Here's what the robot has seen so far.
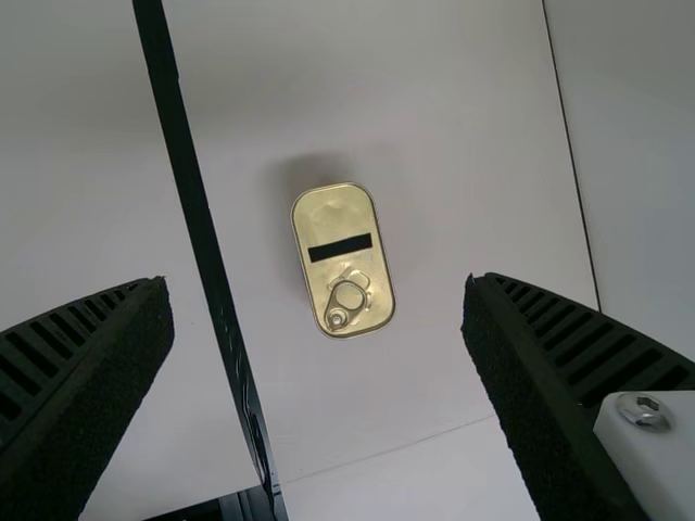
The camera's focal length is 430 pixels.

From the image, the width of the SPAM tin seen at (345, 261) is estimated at 5.5 cm.
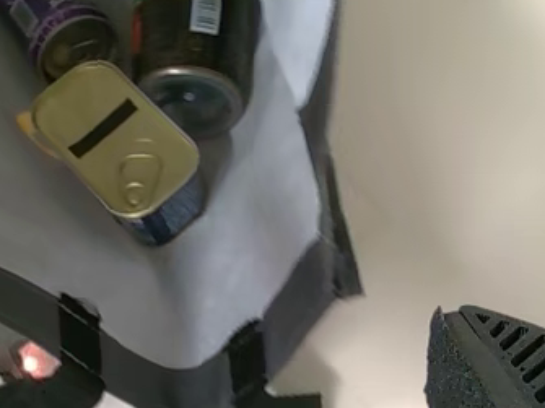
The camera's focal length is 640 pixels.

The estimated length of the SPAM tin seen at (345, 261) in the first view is 10.0 cm.
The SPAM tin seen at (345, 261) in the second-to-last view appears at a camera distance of 28.3 cm.
